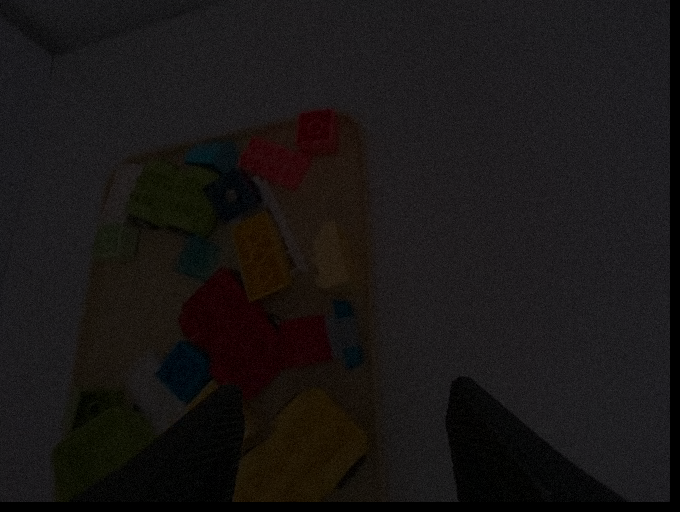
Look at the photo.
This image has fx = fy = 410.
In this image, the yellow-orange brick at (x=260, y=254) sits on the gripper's left.
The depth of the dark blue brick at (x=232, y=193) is three hundred eighteen millimetres.
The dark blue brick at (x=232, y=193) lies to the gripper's left.
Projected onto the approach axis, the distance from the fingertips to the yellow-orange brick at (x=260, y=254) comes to two hundred seven millimetres.
